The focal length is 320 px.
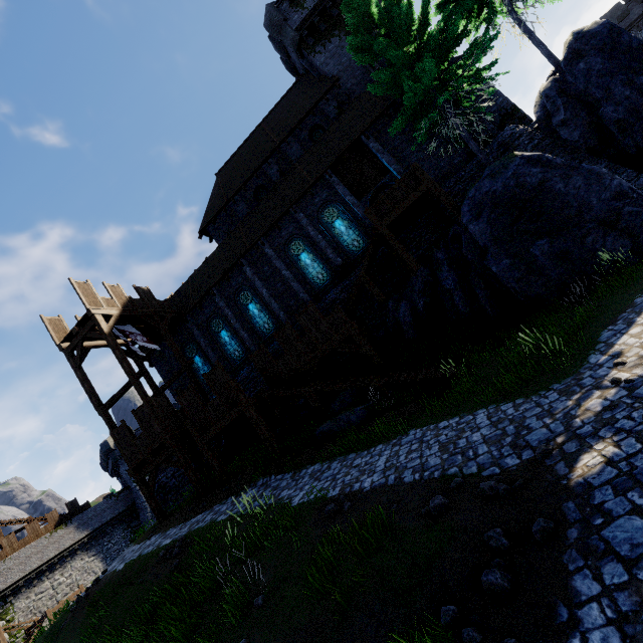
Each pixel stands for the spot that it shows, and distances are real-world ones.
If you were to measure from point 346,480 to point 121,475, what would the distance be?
5347 cm

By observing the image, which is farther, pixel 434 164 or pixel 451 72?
pixel 434 164

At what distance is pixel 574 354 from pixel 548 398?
2.08 metres

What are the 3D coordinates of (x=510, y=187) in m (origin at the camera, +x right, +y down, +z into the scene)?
(7.40, -5.24, 12.55)

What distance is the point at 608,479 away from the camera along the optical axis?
13.2 ft

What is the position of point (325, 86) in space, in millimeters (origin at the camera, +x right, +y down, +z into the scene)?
(255, -17011, 23312)

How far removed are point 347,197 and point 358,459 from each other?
15.1m

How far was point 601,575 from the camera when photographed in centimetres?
309

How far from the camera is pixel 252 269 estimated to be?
2188 centimetres

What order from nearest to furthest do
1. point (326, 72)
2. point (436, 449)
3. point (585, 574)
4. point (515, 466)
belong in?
point (585, 574) → point (515, 466) → point (436, 449) → point (326, 72)

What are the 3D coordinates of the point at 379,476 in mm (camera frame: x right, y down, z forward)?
(1416, 3806, 7883)

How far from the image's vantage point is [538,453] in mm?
5309

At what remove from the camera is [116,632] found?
31.8 ft

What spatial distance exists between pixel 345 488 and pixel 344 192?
16540 mm

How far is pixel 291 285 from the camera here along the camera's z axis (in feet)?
69.2

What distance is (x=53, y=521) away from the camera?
38094 mm

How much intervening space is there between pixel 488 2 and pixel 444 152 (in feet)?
21.2

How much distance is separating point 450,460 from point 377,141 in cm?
1856

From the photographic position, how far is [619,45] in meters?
13.7

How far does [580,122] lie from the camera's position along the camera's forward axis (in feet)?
46.8

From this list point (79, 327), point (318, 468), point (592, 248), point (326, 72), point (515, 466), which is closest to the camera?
point (515, 466)

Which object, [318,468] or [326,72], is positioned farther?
[326,72]

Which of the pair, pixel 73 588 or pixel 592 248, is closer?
pixel 592 248
